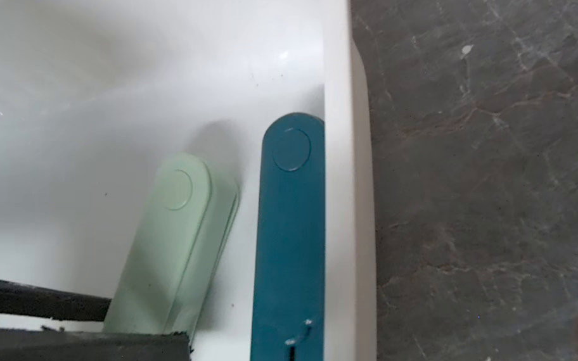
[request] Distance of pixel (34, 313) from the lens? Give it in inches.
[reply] 7.1 inches
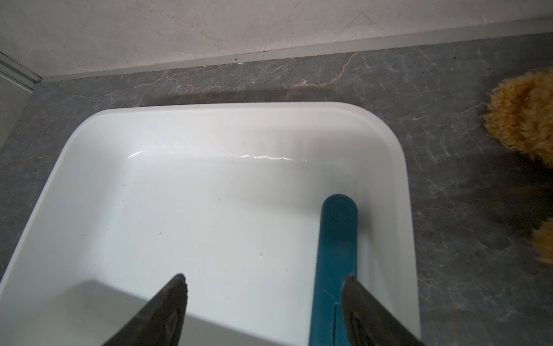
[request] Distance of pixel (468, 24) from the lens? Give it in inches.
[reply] 8.8 inches
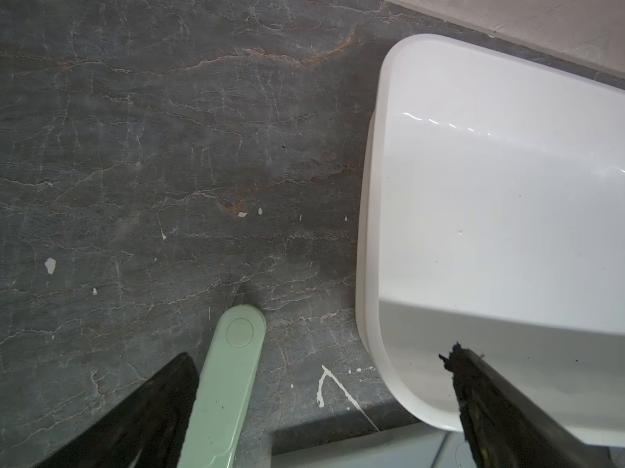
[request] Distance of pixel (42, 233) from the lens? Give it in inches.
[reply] 7.6 inches
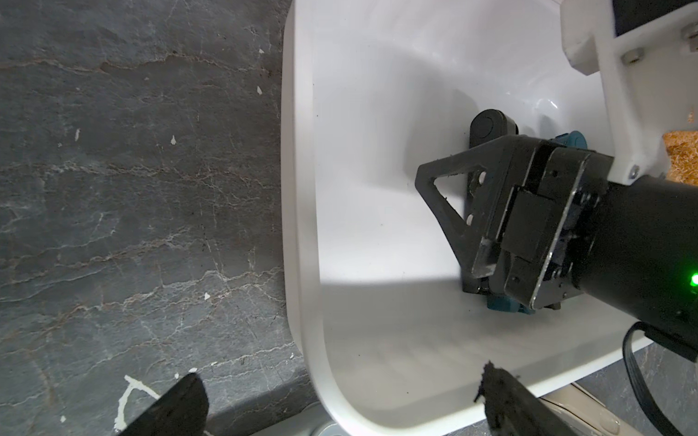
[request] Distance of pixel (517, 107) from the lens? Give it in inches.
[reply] 12.1 inches
